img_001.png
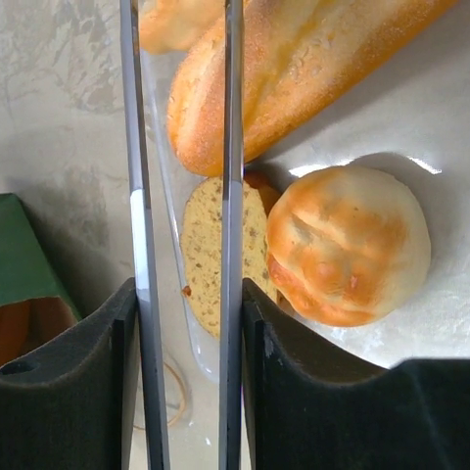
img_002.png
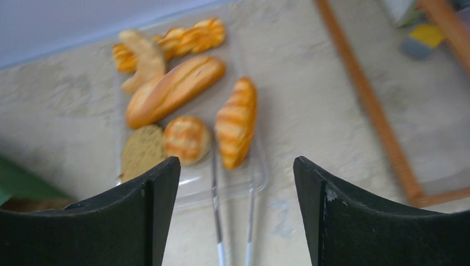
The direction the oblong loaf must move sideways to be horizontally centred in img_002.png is right.
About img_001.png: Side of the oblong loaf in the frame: right.
